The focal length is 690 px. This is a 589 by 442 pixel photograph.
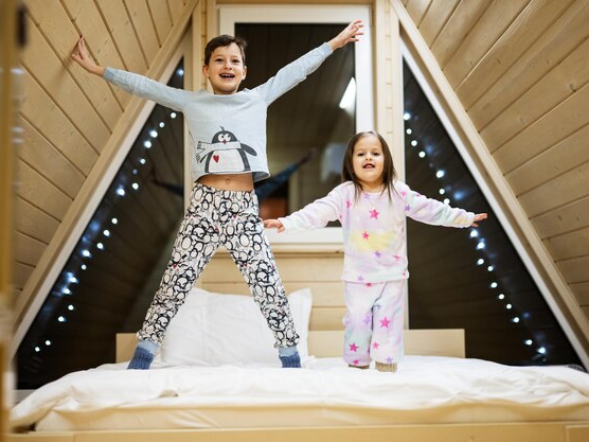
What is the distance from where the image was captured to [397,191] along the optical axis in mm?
2049

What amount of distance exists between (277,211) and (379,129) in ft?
1.74

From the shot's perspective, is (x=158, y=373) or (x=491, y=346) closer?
(x=158, y=373)

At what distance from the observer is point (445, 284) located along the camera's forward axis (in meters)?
2.81

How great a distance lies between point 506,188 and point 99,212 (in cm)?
162

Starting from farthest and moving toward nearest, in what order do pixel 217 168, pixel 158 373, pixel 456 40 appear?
pixel 456 40
pixel 217 168
pixel 158 373

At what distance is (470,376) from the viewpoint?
4.83ft

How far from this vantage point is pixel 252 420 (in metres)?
1.39

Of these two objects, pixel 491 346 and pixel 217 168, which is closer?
pixel 217 168

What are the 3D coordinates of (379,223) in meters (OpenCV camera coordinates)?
(0.25, 0.01, 2.00)

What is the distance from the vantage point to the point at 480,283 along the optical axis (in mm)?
2823

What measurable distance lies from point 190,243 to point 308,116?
108cm

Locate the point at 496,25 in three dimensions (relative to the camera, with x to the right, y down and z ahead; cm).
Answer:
(64, -62, 218)

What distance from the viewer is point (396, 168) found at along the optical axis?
275 centimetres

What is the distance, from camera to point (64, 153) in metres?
2.27

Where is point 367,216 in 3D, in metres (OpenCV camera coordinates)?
(0.21, -0.01, 2.02)

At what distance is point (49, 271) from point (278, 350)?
101 cm

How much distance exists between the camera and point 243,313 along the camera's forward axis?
2.36m

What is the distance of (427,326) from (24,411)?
1775 mm

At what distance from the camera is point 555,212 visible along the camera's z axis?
248 cm

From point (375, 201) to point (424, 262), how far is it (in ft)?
2.88

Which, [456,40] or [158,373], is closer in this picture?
[158,373]

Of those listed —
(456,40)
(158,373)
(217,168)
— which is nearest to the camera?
(158,373)
